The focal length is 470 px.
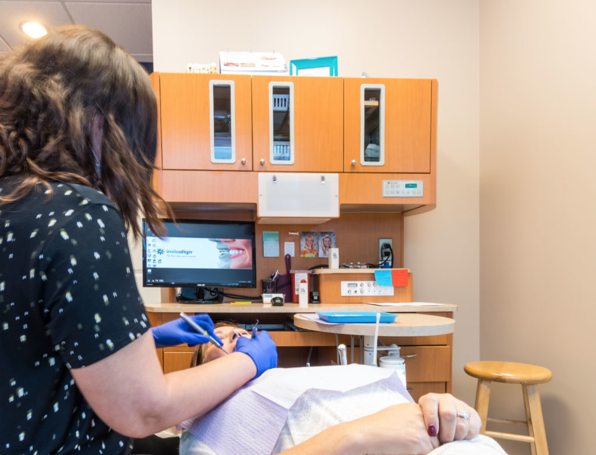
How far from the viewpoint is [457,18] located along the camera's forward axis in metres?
3.06

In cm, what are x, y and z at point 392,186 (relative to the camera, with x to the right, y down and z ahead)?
(52, -22, 259)

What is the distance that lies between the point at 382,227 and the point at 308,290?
66 centimetres

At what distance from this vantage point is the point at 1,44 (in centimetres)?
375

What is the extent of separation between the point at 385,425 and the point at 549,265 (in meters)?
1.92

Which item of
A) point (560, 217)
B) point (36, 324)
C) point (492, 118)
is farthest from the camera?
point (492, 118)

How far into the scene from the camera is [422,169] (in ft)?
8.54

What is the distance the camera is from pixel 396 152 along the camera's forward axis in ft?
8.52

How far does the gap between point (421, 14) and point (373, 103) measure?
0.89 meters

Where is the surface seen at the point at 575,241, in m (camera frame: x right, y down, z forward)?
(1.24, 0.06, 2.13)

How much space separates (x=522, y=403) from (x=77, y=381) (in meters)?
2.54

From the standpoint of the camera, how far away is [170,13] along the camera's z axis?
2896 millimetres

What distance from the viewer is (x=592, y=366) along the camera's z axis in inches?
79.2

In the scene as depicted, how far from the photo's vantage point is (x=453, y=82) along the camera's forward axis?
305cm

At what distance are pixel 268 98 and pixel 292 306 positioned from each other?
112cm

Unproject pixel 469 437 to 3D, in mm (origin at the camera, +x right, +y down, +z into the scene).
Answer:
(279, 340, 769)

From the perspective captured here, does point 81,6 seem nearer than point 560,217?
No

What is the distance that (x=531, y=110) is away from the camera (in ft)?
8.08

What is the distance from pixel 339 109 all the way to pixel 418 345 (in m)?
1.30

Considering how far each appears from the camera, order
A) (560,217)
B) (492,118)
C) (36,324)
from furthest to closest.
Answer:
1. (492,118)
2. (560,217)
3. (36,324)

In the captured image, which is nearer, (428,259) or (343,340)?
(343,340)

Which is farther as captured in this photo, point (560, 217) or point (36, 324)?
point (560, 217)

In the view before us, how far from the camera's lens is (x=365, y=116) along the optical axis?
103 inches
